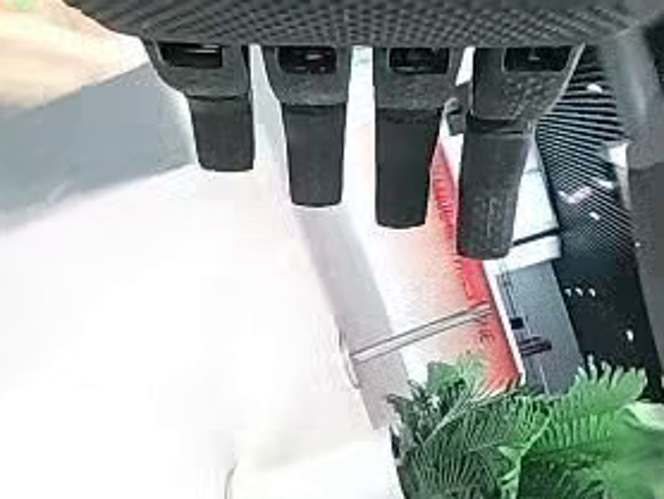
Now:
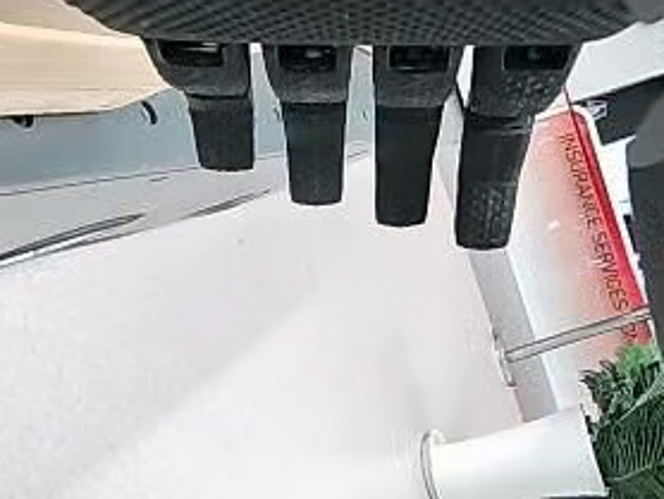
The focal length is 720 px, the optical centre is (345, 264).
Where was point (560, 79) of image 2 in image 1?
on the gripper
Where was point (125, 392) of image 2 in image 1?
out of view
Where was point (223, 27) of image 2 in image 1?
on the gripper
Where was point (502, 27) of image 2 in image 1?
on the gripper
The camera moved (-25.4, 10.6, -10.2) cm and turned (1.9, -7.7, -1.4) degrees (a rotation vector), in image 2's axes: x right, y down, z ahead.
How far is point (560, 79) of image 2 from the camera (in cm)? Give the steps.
Match in image 1: it moves with the camera, so can't triangulate
Estimated depth ≈ 11.2 cm
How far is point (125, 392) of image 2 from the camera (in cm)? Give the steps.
Match in image 1: out of view, so can't triangulate
Estimated depth ≈ 90.0 cm
